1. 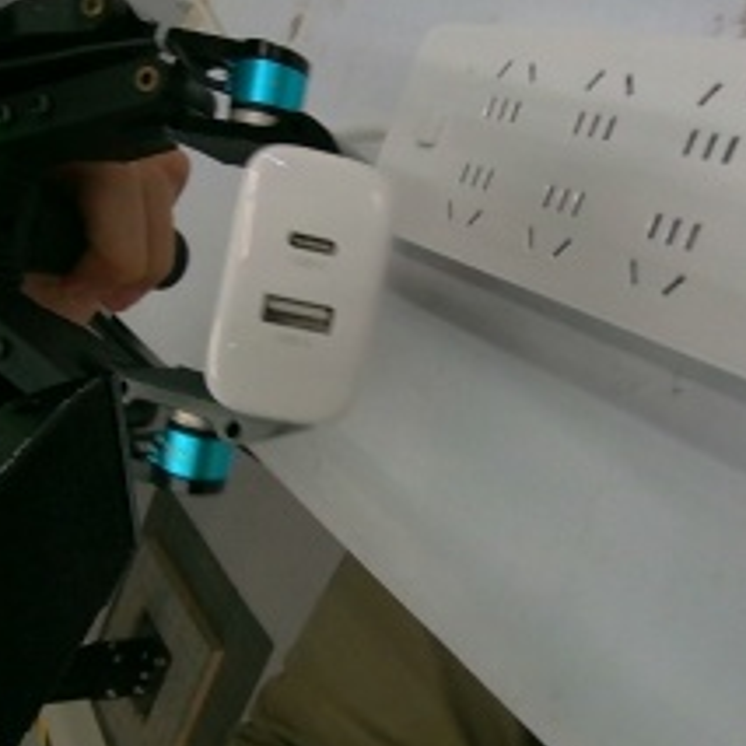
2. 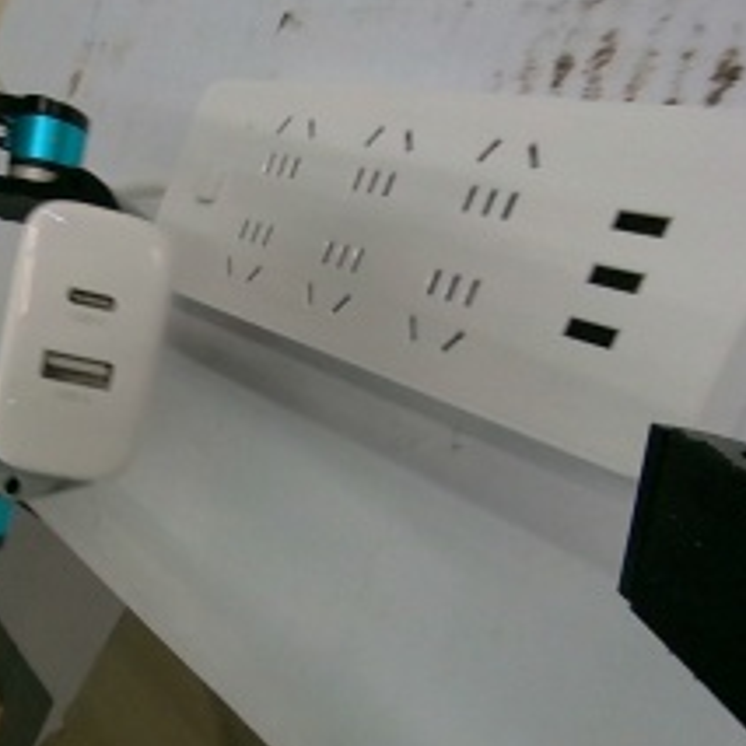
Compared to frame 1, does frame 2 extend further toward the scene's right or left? right
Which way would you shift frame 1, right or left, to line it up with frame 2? left
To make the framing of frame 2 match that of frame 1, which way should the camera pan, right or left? left
